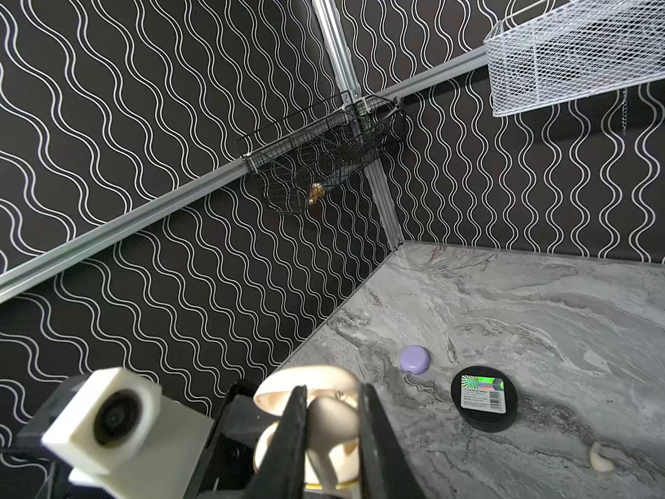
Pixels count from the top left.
- the round black tin @ (485, 400) distance from viewpoint (centimeters): 37.9
- depth at the grey table @ (594, 337) (centimeters): 41.4
- pixel (108, 93) camera distance (centimeters): 43.0
- pixel (84, 376) depth value (centimeters): 13.7
- depth difference (pixel (382, 34) farther than pixel (95, 37)) (centimeters): 21.7
